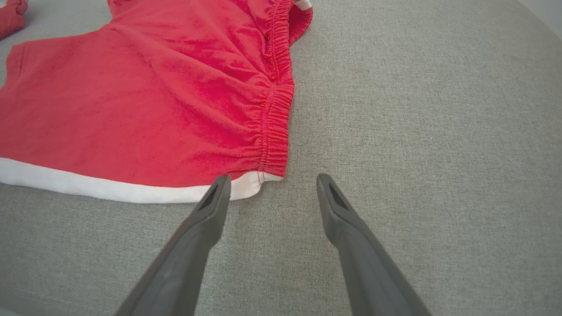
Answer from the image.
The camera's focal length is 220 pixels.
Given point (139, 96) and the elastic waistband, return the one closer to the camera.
The elastic waistband.
